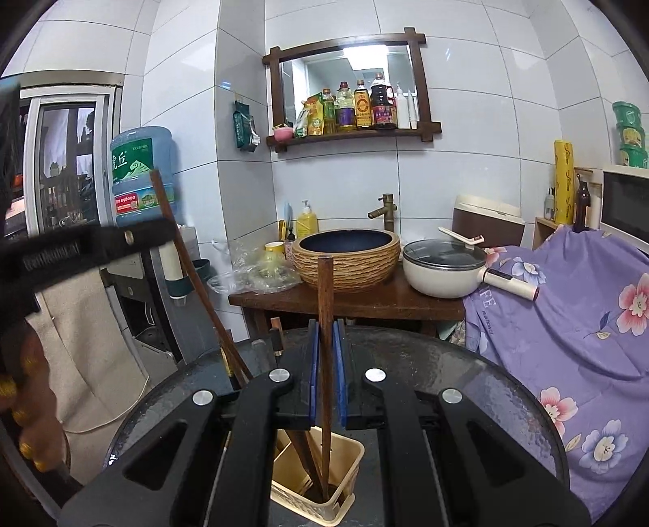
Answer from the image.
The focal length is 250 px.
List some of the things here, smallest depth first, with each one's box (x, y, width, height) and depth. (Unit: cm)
- blue water jug: [110, 126, 66, 100]; 60.2 cm
- white electric pot: [403, 227, 136, 74]; 63.0 cm
- round textured basin: [293, 229, 108, 63]; 72.9 cm
- dark sauce bottle: [370, 72, 28, 57]; 81.0 cm
- clear plastic bag: [207, 240, 95, 55]; 88.5 cm
- wood framed mirror: [262, 27, 179, 125]; 95.8 cm
- yellow soap bottle: [296, 200, 22, 38]; 110.0 cm

